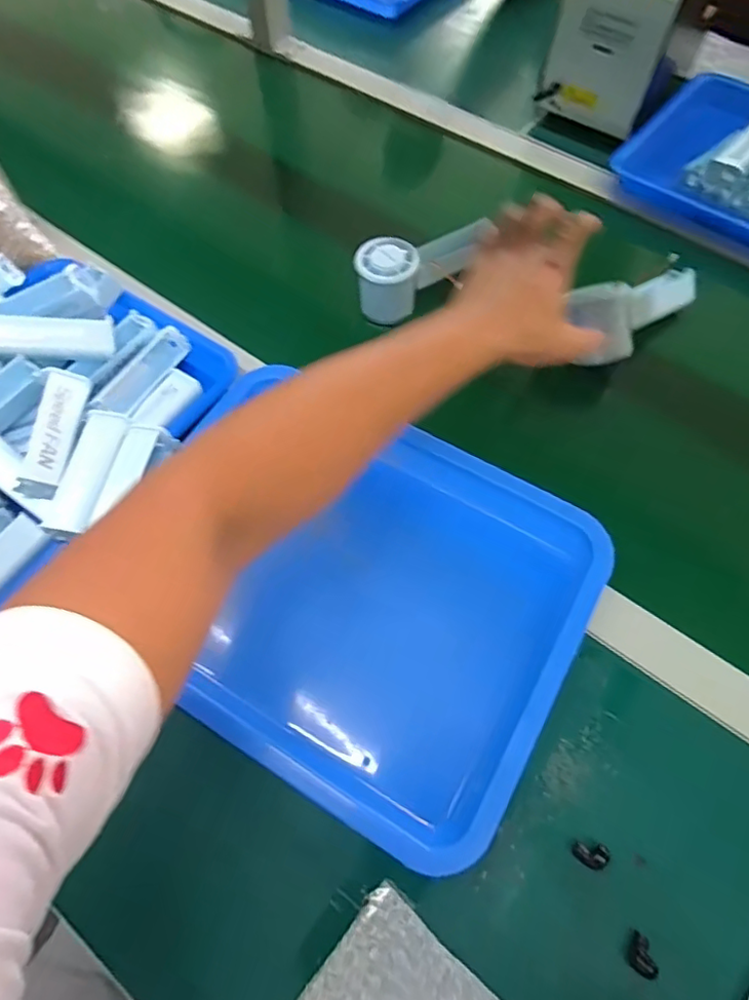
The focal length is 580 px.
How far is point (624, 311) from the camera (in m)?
0.497
